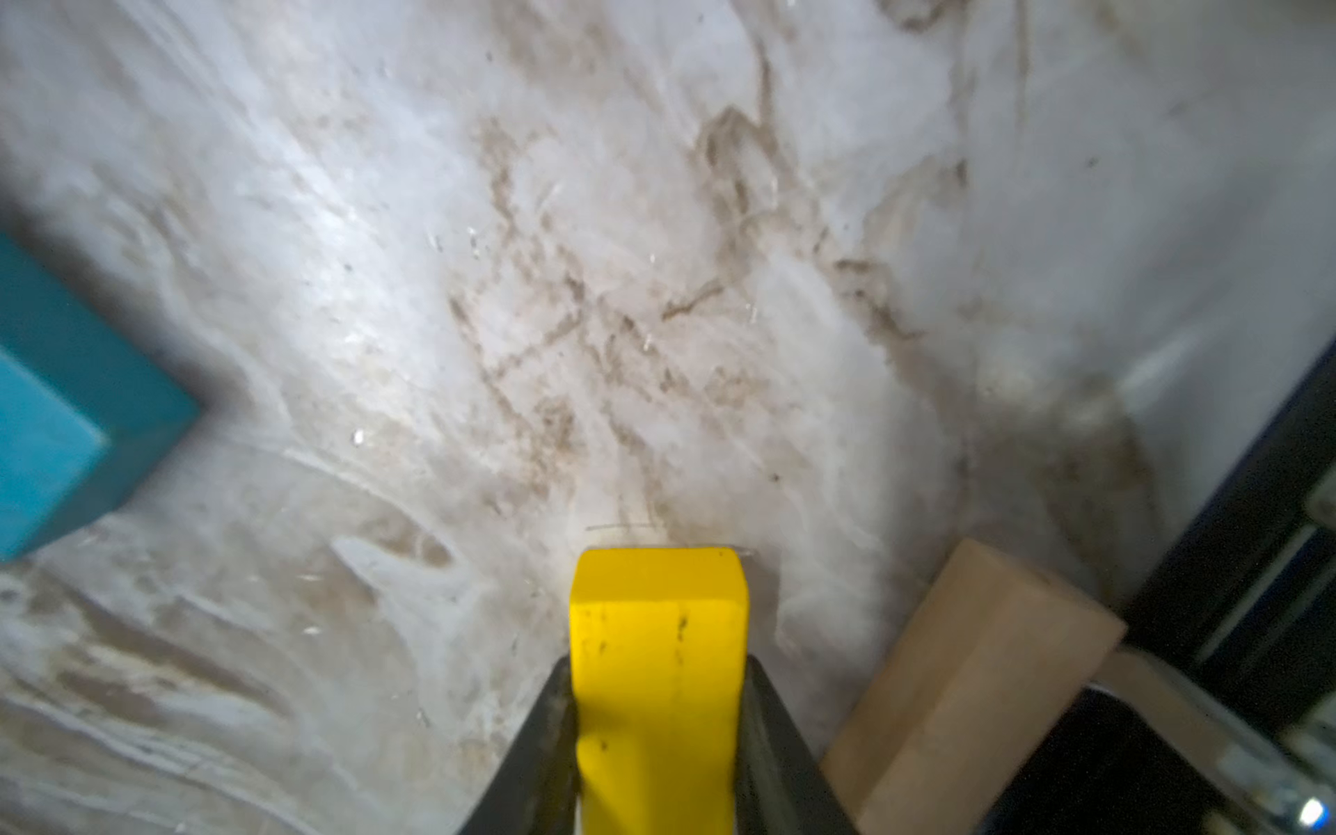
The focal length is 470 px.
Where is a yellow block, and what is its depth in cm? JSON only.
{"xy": [656, 601], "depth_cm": 7.6}
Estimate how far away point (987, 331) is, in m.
0.08
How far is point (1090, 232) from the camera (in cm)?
7.6
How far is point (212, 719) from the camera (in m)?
0.10
